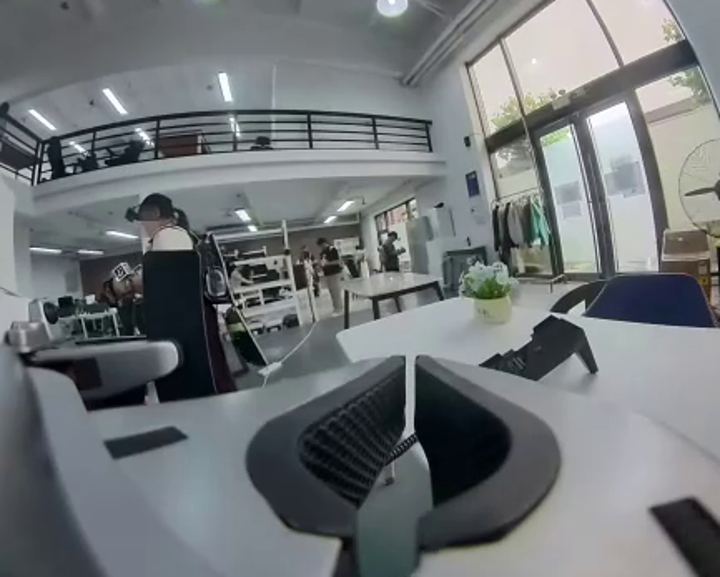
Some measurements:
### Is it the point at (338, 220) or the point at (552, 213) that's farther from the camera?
The point at (338, 220).

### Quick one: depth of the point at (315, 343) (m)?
Around 3.32 meters.

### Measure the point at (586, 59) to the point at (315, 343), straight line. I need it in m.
Around 5.27 meters.

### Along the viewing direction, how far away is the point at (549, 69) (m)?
Around 2.05 meters.

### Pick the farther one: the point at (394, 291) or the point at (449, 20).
The point at (449, 20).

